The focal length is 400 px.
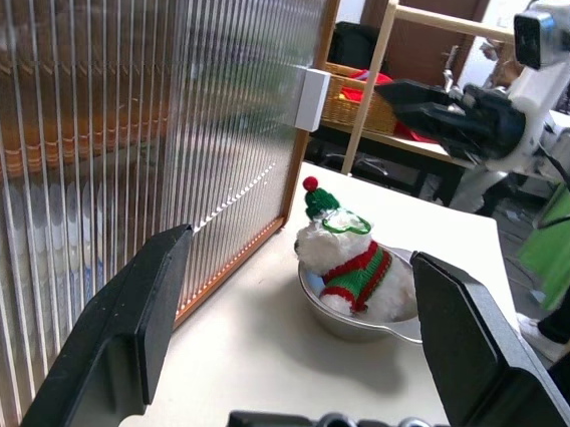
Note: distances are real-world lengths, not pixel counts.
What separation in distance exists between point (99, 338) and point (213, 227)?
249 mm

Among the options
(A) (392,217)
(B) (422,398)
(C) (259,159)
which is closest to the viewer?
(B) (422,398)

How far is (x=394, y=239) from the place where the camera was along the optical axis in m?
0.555

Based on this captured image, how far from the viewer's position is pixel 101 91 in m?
0.164

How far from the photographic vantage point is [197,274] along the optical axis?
0.316 m

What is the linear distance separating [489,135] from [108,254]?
1.039 feet

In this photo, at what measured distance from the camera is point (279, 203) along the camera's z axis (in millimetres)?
460

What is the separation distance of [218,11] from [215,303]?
23.8cm

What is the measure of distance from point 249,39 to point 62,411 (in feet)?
0.817

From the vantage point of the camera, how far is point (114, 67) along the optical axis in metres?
0.166

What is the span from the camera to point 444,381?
0.288 ft

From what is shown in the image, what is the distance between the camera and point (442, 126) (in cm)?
35.6

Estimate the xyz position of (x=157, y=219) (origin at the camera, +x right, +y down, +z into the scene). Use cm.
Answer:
(-7.5, 0.3, 23.2)

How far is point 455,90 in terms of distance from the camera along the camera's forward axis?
36.3 cm

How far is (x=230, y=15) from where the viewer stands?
231mm

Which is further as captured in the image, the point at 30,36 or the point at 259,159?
the point at 259,159

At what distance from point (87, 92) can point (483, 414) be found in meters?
0.167

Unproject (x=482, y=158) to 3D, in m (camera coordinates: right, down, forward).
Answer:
(0.182, -0.050, 0.367)

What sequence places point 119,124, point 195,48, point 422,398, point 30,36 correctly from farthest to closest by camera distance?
point 422,398, point 195,48, point 119,124, point 30,36

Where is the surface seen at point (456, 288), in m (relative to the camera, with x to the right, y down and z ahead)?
(0.037, 0.016, 0.086)

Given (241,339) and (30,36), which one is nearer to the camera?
(30,36)

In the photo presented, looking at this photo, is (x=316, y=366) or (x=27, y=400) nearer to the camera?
(x=27, y=400)

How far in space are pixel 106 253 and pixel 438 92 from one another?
12.67 inches
